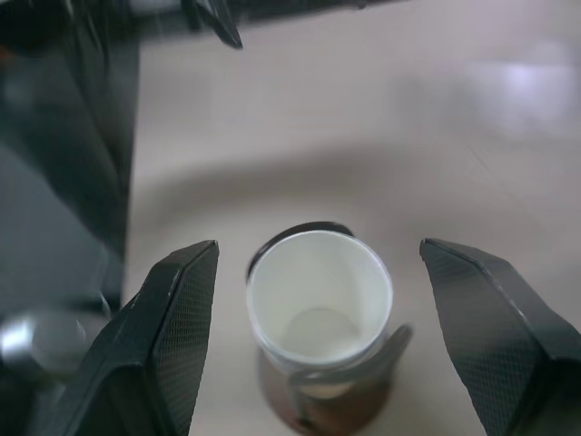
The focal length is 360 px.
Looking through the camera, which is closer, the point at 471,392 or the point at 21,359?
the point at 471,392

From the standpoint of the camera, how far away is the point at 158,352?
61mm

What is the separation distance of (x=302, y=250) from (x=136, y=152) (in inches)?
12.46

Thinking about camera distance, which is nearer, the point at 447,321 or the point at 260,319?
the point at 447,321

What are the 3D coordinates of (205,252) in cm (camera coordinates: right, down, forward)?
(-2.0, 0.8, 9.2)

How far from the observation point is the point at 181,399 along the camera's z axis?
0.233ft

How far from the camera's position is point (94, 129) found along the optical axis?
2.930 ft

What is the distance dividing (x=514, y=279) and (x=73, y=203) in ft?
3.794

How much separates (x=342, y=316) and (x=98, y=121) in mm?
853

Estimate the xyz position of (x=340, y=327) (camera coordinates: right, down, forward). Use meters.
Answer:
(0.043, 0.084, 0.283)

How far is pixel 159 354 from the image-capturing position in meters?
0.061

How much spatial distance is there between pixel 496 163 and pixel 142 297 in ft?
1.386

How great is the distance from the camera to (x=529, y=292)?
68mm

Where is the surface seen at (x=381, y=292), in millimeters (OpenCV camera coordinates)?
(54, 41, 202)

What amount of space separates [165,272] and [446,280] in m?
0.066

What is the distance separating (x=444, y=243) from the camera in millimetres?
93

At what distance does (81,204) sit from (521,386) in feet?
3.792

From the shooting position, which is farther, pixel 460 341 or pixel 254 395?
pixel 254 395

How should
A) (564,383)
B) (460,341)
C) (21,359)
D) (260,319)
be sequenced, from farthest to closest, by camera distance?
(21,359) > (260,319) > (460,341) > (564,383)

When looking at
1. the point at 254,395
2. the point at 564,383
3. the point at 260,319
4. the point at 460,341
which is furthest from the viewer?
the point at 254,395

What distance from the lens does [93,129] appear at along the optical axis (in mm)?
892

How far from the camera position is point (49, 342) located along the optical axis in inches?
16.46

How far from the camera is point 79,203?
3.361 feet
